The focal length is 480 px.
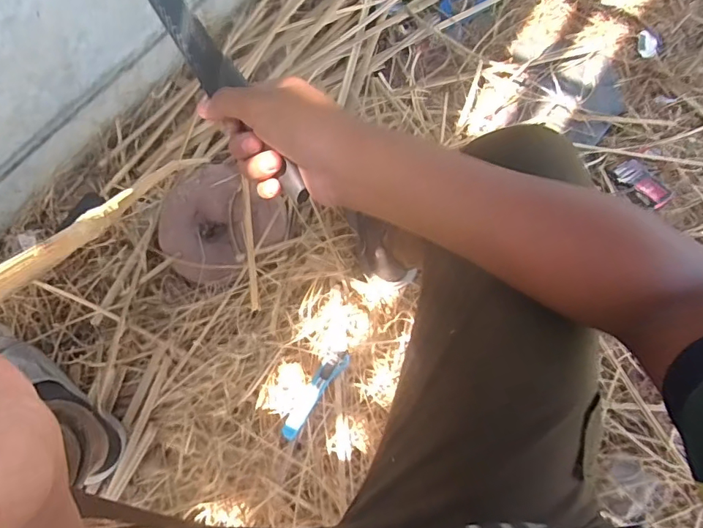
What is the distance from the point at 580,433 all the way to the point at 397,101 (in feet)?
2.405

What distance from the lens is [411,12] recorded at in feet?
3.384

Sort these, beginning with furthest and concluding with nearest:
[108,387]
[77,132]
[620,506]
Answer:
[77,132] > [108,387] > [620,506]

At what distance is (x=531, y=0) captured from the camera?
1.063 meters

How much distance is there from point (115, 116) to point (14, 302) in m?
0.386

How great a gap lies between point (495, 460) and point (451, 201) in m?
0.208

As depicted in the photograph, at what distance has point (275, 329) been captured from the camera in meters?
0.759

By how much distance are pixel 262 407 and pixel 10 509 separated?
0.624 metres

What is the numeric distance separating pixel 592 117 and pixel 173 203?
784mm

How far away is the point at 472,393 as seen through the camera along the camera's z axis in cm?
38.7

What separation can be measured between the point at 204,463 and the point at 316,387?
0.657 feet

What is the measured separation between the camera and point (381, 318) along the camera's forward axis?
790 mm

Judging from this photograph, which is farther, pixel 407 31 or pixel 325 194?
pixel 407 31

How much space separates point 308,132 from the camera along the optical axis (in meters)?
0.295

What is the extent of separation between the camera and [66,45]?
763 mm

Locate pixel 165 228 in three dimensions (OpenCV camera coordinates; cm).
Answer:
(-30.9, -6.1, 78.8)

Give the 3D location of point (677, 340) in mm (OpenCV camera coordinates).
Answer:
(190, 44, 292)

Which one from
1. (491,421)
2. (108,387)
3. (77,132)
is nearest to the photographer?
(491,421)

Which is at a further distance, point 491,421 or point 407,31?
point 407,31

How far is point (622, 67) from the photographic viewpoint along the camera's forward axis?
0.969 m

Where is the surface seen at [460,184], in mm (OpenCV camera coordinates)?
(68, -50, 303)

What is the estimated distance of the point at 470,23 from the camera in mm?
1055

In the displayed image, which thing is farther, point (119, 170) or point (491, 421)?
point (119, 170)
